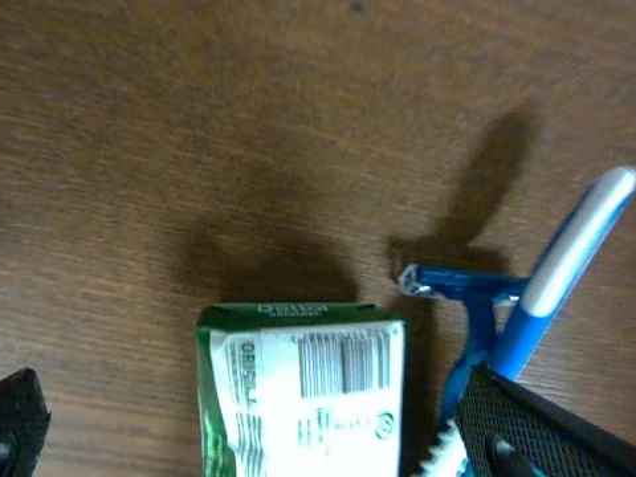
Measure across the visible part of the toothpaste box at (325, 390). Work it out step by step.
Physical size ≈ 5.4 cm
Edges: (199, 390), (400, 390)
Size in the image = 400 − 199 = 201 px
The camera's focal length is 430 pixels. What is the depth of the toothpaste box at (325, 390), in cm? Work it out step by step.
Distance = focal length × physical size ÷ size in the image = 430 × 5.4 ÷ 201 = 11.6 cm
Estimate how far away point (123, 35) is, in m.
0.131
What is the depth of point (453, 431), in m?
0.120
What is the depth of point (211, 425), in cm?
11.6
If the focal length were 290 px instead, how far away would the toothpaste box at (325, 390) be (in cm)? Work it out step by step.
Distance = focal length × physical size ÷ size in the image = 290 × 5.4 ÷ 201 = 7.8 cm
